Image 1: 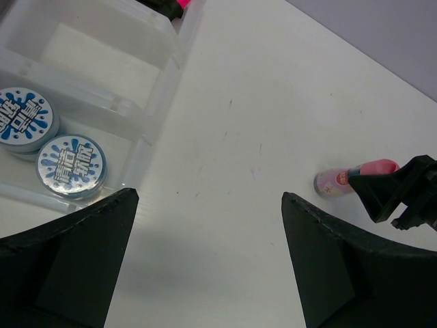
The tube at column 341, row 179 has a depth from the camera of 41.2 cm.
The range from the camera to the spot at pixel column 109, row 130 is 33.8 cm.
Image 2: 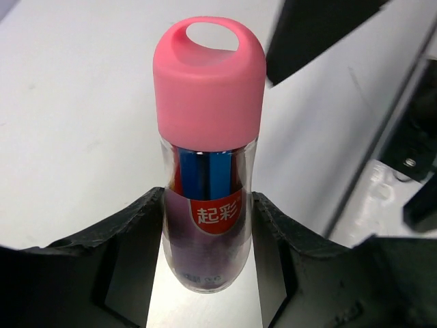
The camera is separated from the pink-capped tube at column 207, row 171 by 10.8 cm.
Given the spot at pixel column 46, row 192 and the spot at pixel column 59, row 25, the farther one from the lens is the spot at pixel column 59, row 25.
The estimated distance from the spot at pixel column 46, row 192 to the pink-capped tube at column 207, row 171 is 43.2 cm.
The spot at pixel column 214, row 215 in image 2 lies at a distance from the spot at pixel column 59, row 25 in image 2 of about 56.9 cm.
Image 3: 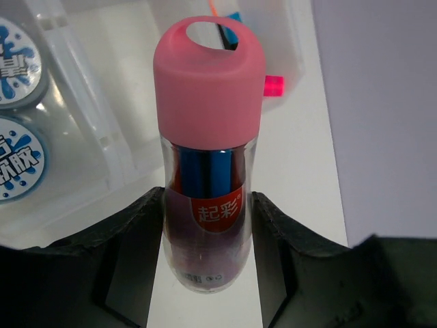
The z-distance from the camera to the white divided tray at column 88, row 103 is 20.5 cm.
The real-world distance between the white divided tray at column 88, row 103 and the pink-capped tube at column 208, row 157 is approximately 14.5 cm.
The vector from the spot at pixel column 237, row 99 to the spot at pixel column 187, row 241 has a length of 7.3 cm.
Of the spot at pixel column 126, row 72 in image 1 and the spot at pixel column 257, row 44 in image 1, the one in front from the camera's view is the spot at pixel column 126, row 72 in image 1.
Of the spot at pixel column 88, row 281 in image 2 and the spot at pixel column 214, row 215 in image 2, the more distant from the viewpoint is the spot at pixel column 214, row 215 in image 2.
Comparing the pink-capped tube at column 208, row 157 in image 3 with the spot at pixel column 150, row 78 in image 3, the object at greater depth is the spot at pixel column 150, row 78 in image 3.
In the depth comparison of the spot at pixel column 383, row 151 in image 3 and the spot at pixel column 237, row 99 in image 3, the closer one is the spot at pixel column 237, row 99 in image 3.
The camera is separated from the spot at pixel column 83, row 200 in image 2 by 43.0 cm.
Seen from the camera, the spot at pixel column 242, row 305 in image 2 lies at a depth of 38.4 cm.
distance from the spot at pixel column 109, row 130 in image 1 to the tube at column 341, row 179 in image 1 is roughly 34.2 cm
